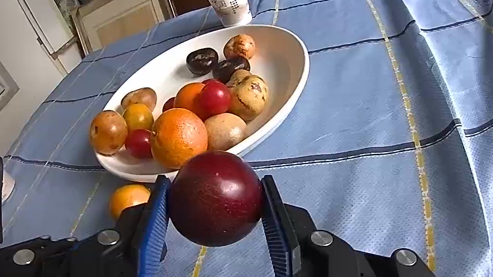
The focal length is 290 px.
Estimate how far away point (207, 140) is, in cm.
22.4
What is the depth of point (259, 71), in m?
0.34
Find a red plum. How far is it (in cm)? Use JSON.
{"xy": [215, 198], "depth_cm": 10.1}
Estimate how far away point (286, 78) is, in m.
0.30
